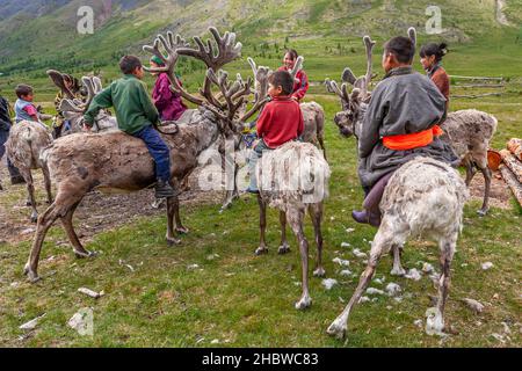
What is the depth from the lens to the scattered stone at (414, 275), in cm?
712.9
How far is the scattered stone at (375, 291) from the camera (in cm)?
663.7
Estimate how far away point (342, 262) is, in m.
7.688
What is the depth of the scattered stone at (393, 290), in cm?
667.6
